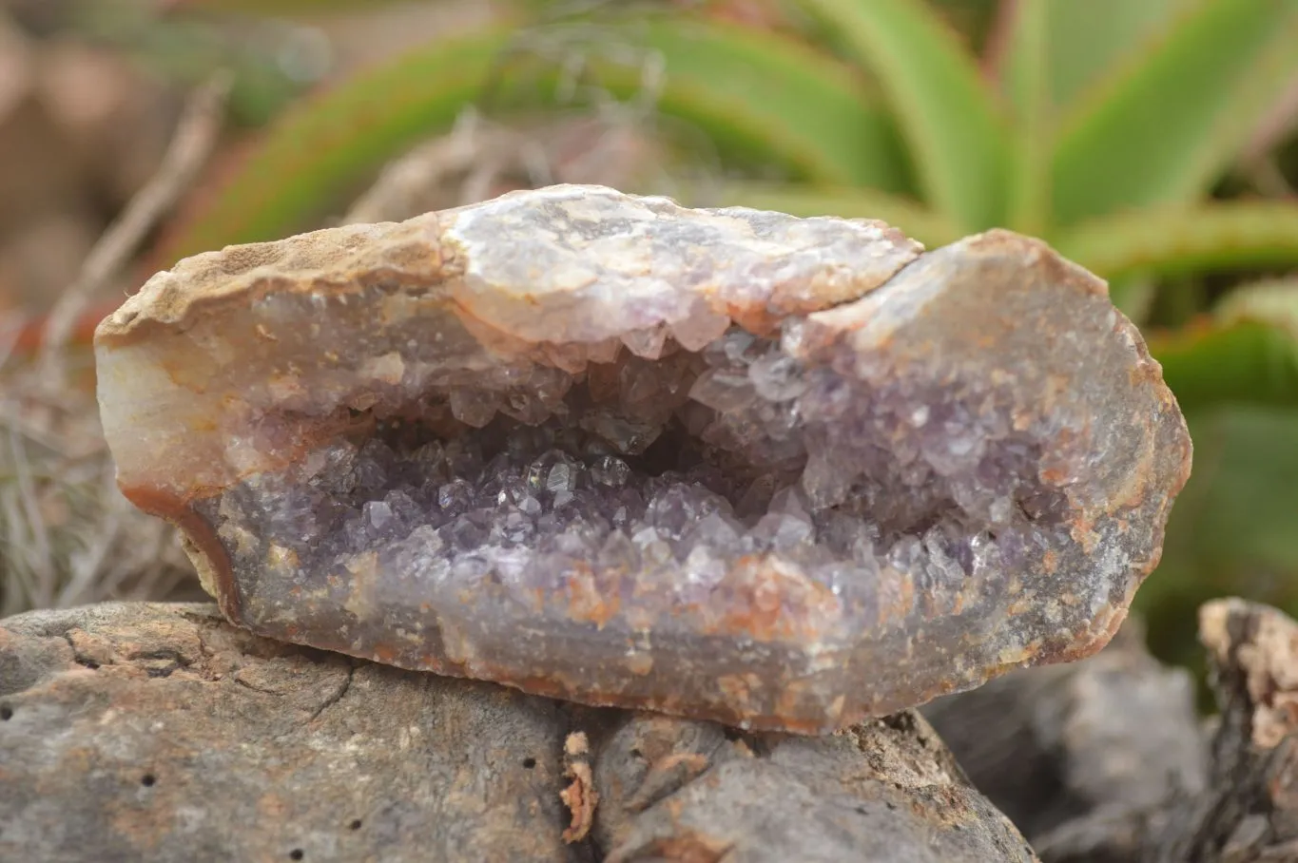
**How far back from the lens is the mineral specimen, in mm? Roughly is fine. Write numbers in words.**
one hundred ninety-three millimetres

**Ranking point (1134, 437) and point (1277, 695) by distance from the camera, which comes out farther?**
point (1277, 695)

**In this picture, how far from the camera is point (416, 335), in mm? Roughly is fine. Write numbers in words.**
one hundred seventy-nine millimetres

